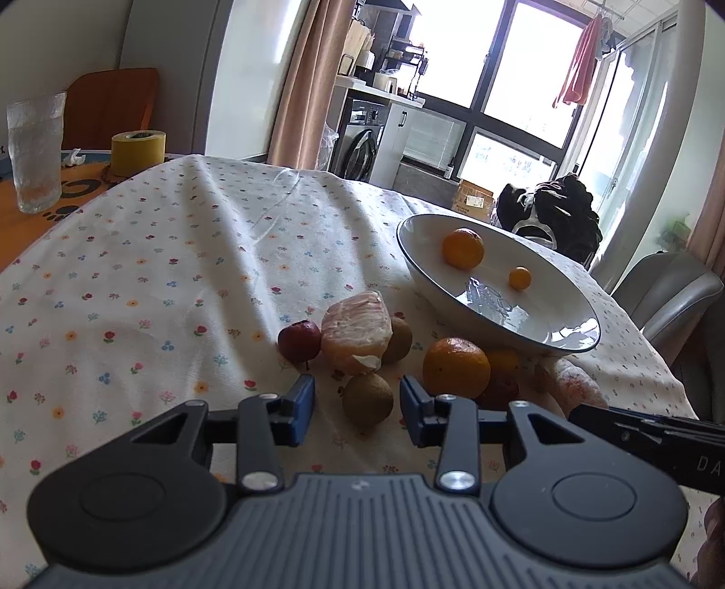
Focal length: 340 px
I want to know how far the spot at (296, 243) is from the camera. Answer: Maybe 28.6 centimetres.
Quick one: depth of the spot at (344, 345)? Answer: Approximately 16.3 centimetres.
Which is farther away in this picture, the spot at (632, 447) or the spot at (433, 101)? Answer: The spot at (433, 101), I'd say.
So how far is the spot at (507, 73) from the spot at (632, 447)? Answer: It's about 284.7 centimetres.
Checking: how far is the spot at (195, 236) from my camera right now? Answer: Depth: 25.2 centimetres.
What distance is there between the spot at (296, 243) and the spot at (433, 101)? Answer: Roughly 270.6 centimetres in a straight line.
